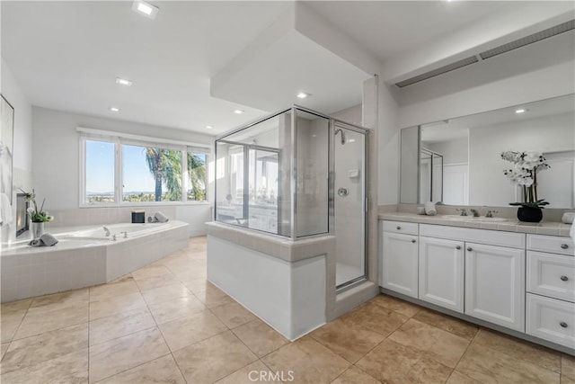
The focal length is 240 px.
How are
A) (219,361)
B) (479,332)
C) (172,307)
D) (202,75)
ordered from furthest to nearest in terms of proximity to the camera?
(202,75)
(172,307)
(479,332)
(219,361)

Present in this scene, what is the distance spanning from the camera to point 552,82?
2.00 m

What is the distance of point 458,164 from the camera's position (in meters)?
2.54

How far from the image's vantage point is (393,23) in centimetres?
207

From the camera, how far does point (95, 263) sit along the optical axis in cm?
285

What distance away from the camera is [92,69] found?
2840mm

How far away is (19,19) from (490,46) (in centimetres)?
389

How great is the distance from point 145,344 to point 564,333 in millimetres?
2888

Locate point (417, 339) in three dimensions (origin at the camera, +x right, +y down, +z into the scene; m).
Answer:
(0.99, 1.12, 1.85)

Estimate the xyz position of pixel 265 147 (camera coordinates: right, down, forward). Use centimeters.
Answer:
(-25, -50, 279)

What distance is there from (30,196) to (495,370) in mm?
5436

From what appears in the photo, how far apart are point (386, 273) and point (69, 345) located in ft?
9.00

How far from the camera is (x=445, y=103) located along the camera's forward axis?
8.52 feet

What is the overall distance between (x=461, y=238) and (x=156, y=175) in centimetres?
551

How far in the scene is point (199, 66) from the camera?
2.75m

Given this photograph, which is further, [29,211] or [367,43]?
[29,211]

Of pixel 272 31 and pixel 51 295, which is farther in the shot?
pixel 51 295

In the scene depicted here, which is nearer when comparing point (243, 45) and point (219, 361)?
point (219, 361)

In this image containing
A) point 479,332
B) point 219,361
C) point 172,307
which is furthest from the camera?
point 172,307

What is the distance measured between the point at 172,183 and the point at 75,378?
4558 millimetres

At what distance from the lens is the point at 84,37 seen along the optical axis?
88.1 inches

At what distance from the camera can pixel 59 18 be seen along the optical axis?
2.01 meters

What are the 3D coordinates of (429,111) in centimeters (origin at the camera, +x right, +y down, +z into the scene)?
(158, -90, 271)
